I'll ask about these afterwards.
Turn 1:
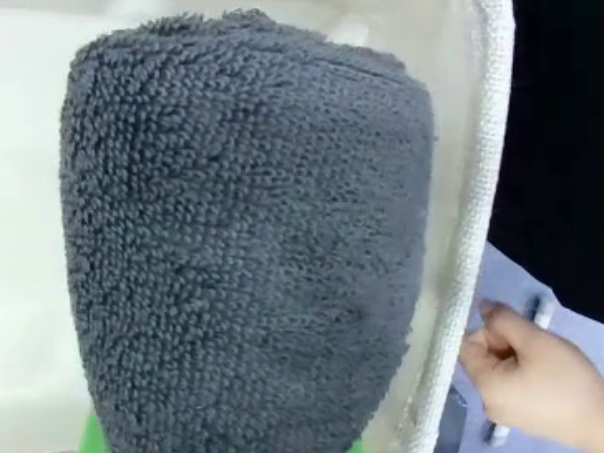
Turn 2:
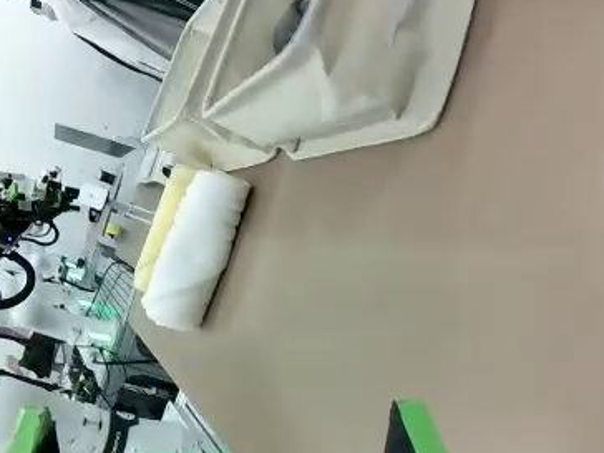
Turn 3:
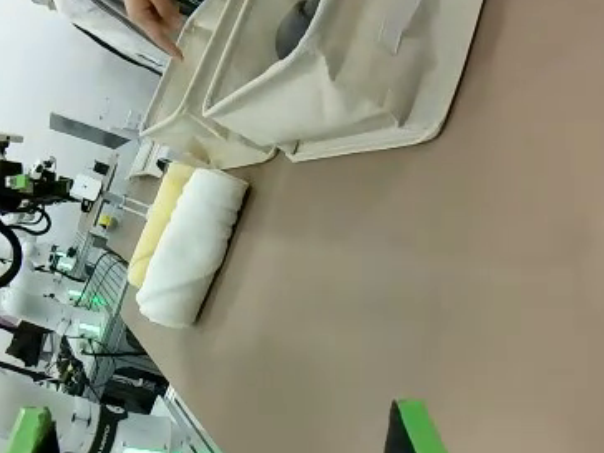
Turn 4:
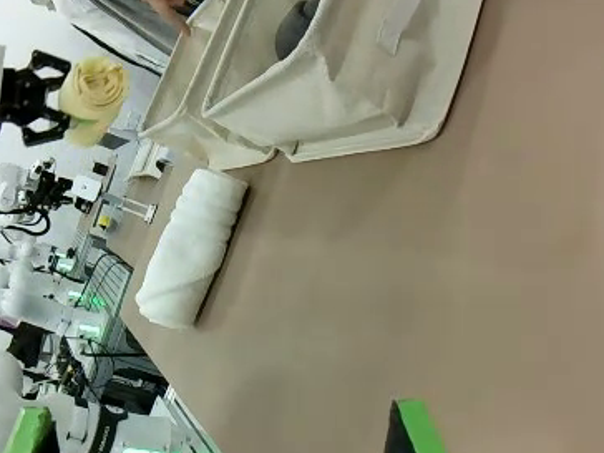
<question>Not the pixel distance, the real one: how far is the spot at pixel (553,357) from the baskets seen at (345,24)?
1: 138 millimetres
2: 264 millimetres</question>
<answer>2</answer>
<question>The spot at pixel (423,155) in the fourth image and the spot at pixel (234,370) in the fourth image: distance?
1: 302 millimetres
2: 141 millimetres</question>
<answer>1</answer>
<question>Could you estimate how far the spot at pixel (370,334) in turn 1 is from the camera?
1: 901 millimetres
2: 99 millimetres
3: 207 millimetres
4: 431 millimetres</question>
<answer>2</answer>
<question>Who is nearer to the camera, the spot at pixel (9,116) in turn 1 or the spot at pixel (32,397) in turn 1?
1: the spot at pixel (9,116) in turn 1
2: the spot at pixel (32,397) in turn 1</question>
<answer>1</answer>
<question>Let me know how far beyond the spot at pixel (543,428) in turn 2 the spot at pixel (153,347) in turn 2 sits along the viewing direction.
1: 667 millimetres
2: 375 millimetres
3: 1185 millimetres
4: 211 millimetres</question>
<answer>1</answer>
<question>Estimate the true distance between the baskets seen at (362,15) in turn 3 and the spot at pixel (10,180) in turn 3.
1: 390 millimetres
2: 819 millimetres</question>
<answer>2</answer>
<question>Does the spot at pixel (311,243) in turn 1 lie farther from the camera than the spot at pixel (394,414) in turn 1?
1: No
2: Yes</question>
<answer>1</answer>
